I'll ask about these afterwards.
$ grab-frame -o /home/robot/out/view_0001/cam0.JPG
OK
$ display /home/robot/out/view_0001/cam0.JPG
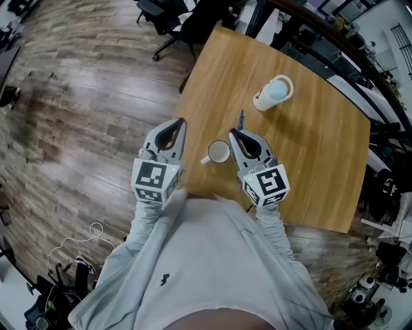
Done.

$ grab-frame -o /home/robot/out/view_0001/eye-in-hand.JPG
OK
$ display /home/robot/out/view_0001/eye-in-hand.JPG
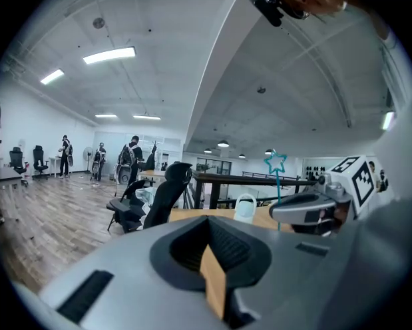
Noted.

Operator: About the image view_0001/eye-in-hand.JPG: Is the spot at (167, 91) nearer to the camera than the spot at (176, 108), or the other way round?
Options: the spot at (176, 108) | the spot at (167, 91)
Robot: the spot at (167, 91)
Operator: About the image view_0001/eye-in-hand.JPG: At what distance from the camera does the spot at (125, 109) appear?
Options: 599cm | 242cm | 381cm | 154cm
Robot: 381cm
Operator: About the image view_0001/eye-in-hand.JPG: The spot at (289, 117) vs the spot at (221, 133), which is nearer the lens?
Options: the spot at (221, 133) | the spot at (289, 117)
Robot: the spot at (289, 117)
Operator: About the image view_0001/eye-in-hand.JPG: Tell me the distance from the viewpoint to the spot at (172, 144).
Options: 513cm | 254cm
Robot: 513cm
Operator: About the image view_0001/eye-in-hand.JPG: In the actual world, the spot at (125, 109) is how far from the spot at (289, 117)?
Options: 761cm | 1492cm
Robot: 761cm
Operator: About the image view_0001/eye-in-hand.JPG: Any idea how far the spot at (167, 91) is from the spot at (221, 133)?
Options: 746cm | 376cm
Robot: 376cm
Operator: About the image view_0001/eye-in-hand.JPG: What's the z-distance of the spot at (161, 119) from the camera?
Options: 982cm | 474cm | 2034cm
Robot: 474cm
